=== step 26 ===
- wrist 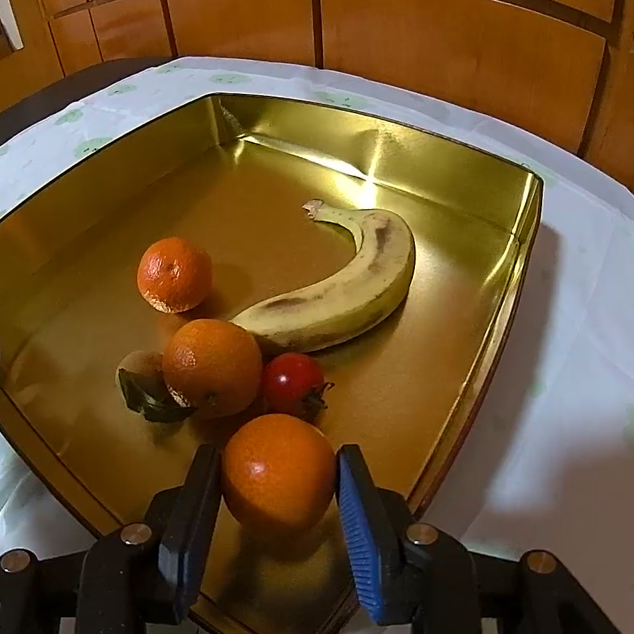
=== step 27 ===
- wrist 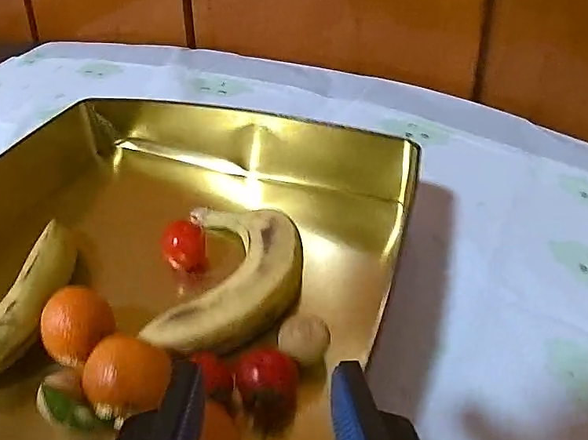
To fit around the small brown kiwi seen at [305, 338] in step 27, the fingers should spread 25 mm.
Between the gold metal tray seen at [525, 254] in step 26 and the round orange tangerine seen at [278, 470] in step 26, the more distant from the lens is the gold metal tray.
